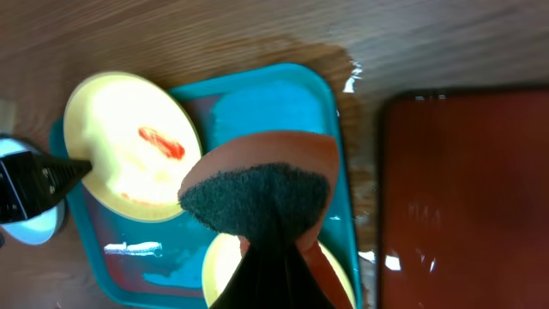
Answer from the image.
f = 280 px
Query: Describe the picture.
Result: A view from above shows a blue tray holding pale round dishes on a dark wooden surface, with a dark gripper holding something brown and dark green over it.
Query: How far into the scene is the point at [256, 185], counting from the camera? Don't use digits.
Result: eight centimetres
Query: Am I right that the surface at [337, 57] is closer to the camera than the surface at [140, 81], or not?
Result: yes
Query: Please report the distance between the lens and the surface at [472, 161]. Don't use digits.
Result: twenty-four centimetres
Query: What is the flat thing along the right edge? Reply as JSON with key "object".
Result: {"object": "dark reddish-brown rectangular panel with a black edge"}
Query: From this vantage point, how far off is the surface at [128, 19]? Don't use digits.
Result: thirty-three centimetres
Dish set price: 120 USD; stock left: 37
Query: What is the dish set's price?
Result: 120 USD
